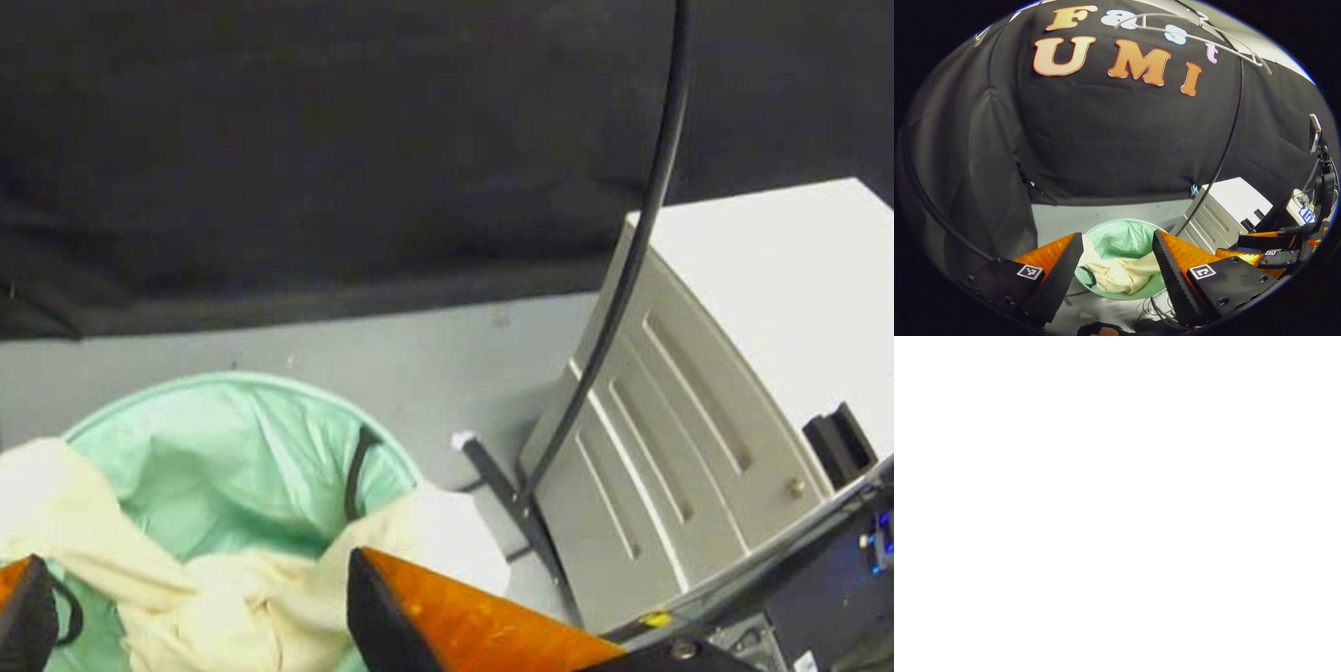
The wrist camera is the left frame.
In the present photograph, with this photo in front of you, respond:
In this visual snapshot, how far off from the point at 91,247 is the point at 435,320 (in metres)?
0.703

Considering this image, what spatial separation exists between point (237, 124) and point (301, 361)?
0.539 metres

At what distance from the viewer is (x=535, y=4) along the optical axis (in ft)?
2.782

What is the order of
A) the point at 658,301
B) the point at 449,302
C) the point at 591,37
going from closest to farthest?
the point at 658,301
the point at 591,37
the point at 449,302

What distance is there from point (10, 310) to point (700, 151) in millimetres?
1503

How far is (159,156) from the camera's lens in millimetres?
822

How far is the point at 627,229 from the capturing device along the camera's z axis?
0.689 metres

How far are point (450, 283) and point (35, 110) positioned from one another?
33.54 inches

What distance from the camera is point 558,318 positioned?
1.368 m

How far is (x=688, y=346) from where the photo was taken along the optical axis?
26.54 inches

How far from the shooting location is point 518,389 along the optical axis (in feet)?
4.168

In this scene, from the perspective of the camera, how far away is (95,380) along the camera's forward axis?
40.92 inches

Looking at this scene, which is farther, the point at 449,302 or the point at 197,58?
the point at 449,302

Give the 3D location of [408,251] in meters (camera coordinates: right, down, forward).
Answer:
(-0.069, -0.176, 1.143)

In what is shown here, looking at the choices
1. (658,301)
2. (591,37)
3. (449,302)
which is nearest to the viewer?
(658,301)

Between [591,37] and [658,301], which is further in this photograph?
[591,37]

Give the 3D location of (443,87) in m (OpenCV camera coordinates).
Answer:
(0.020, -0.428, 0.900)

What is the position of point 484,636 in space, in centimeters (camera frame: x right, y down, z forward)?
(1.4, 6.7, 11.3)

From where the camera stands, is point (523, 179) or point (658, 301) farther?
point (523, 179)

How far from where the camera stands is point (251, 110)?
816mm

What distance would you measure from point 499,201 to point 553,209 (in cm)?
13.1

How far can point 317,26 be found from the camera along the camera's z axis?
2.474ft

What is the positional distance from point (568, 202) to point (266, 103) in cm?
63.1
